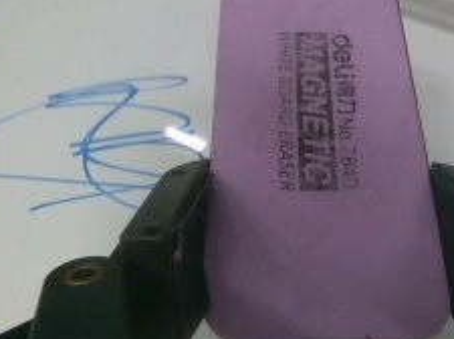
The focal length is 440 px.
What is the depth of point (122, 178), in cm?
17.4
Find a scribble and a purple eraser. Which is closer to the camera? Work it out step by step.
Scribble: at (111, 97), depth ≈ 19.4 cm
Purple eraser: at (325, 269), depth ≈ 8.8 cm
Comparison: 8.8 < 19.4
Closer: purple eraser
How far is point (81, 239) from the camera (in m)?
0.163
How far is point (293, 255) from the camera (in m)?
0.090
